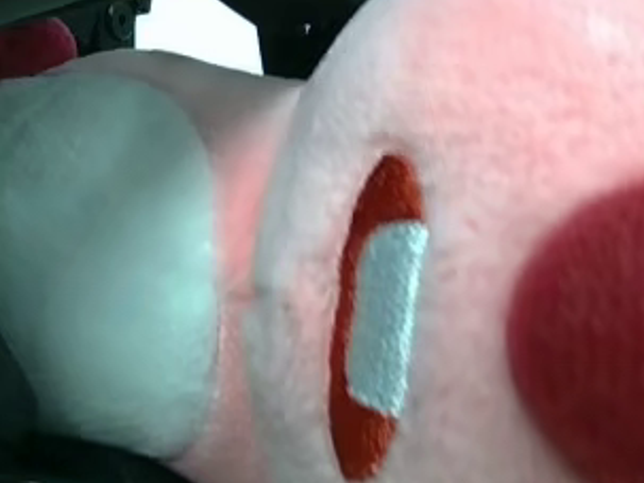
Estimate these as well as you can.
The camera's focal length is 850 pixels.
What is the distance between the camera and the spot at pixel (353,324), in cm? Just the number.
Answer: 7.3
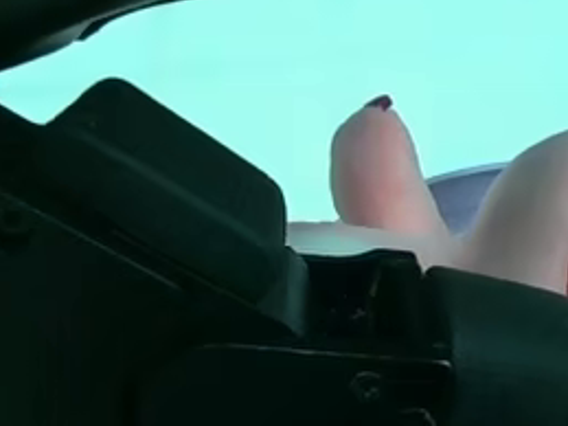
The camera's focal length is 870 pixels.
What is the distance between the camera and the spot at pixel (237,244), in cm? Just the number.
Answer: 9.0
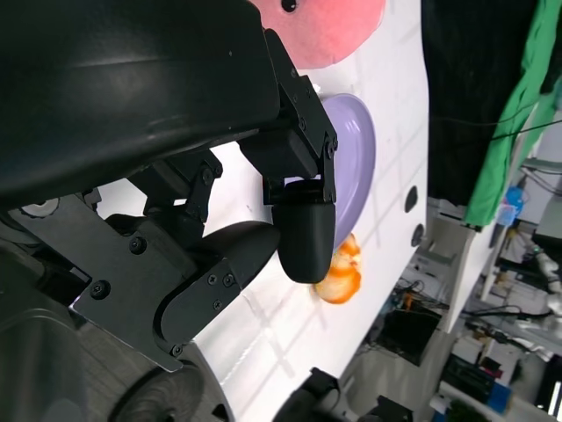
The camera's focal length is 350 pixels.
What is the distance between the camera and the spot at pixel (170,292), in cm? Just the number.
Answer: 8.8
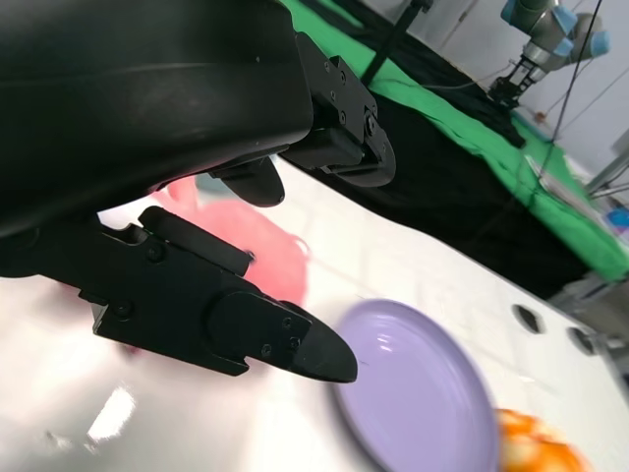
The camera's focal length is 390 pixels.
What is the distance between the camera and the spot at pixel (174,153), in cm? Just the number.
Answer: 6.5
